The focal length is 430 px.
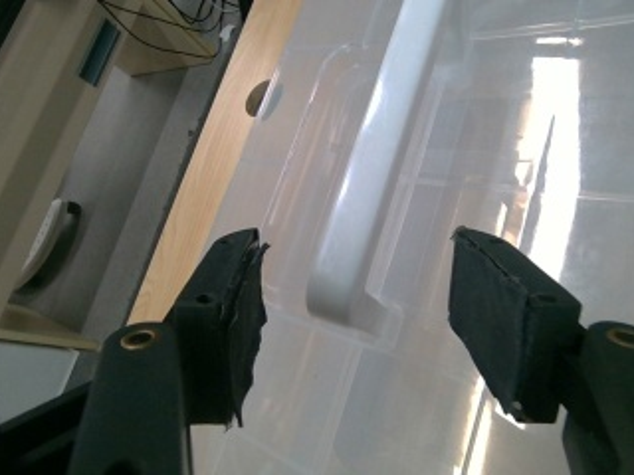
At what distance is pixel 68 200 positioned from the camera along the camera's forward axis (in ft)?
5.986

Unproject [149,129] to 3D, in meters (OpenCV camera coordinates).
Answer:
(-0.683, -0.441, 1.742)

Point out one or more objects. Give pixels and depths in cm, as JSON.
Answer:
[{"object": "white lid handle", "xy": [369, 198], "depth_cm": 10.9}]

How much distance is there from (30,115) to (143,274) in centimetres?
58.5

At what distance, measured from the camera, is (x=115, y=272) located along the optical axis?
60.63 inches

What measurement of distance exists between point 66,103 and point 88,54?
0.579 ft

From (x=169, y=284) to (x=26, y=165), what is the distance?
3.415 ft

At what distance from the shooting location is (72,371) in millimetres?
1378

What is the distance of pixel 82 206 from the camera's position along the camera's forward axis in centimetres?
180.8

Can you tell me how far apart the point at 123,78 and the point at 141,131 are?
43.1 centimetres

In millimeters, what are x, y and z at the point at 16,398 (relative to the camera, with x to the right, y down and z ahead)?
(-886, 476, 1251)

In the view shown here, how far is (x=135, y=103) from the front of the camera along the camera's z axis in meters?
1.866

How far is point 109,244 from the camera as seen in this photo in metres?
1.614

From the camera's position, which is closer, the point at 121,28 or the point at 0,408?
the point at 0,408

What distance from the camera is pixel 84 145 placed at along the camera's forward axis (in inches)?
78.12

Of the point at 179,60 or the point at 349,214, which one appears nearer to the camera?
the point at 349,214

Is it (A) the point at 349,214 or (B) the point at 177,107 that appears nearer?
(A) the point at 349,214

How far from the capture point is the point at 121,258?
154.9 centimetres
